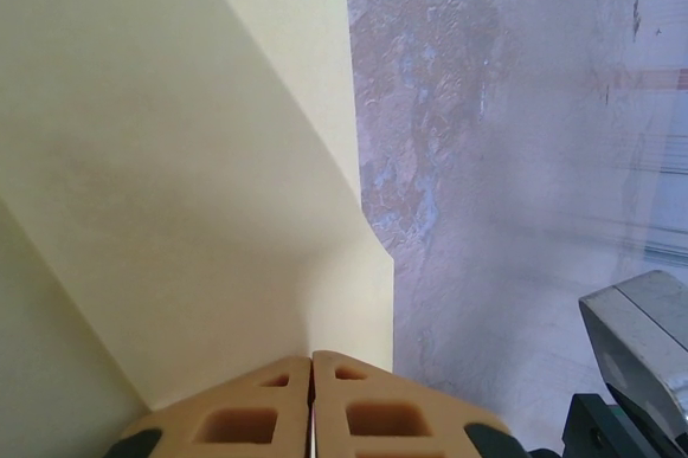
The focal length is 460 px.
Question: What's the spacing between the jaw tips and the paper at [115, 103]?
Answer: About 2.5 in.

